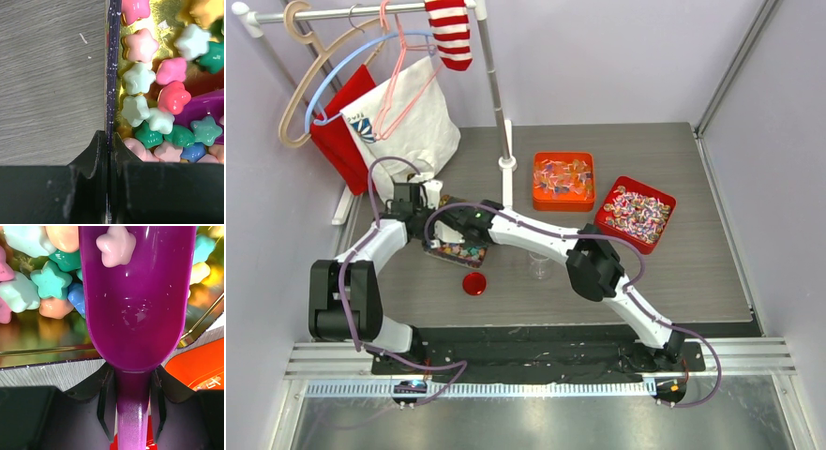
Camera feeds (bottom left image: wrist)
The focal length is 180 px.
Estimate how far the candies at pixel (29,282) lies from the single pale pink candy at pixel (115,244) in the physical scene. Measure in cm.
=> Straight line: 5.7 cm.
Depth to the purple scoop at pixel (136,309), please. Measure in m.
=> The purple scoop at pixel (136,309) sits about 0.130 m away.
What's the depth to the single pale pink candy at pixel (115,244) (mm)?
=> About 99 mm from the camera.
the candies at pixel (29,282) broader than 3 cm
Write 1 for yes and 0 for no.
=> 0
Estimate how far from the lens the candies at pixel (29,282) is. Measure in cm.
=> It's 10.9 cm away.
